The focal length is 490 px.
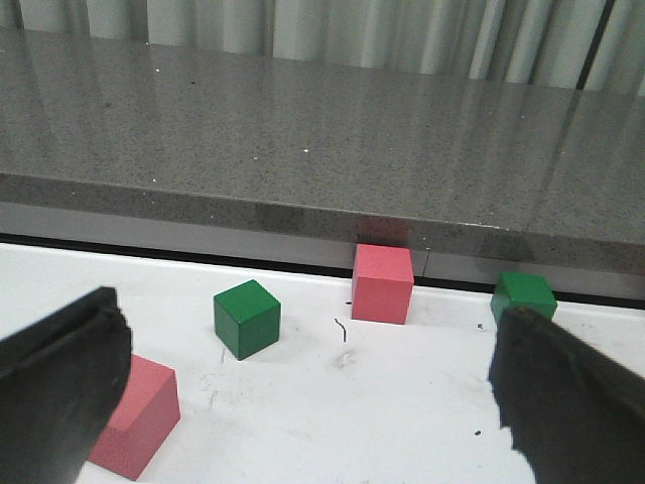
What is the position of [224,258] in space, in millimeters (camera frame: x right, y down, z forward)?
(-122, 48, 610)

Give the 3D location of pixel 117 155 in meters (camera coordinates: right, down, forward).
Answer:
(-0.256, -0.080, 0.619)

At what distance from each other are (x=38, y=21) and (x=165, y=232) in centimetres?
82.1

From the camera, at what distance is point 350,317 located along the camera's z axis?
544mm

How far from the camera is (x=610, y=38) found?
1.037 meters

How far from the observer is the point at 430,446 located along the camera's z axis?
420 mm

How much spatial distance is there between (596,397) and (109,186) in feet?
1.852

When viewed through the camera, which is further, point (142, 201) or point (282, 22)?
point (282, 22)

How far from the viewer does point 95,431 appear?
0.284 feet

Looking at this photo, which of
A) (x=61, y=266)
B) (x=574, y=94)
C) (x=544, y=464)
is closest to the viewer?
(x=544, y=464)

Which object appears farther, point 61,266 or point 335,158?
point 335,158

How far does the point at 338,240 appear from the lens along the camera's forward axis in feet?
1.883

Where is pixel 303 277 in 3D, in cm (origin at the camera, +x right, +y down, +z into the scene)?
(-2.3, 7.0, 59.6)

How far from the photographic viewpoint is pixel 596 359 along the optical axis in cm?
7.5

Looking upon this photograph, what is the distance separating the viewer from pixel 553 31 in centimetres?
106.5

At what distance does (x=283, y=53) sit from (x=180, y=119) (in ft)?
1.503

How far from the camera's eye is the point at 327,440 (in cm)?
41.6

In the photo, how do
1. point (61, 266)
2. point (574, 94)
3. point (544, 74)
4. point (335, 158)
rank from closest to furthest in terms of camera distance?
point (61, 266) < point (335, 158) < point (574, 94) < point (544, 74)

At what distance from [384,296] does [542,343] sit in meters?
0.443

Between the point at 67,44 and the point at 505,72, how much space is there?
0.939m

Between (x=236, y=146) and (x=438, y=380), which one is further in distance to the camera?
(x=236, y=146)

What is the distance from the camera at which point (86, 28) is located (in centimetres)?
113.0

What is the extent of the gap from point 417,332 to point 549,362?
18.36 inches
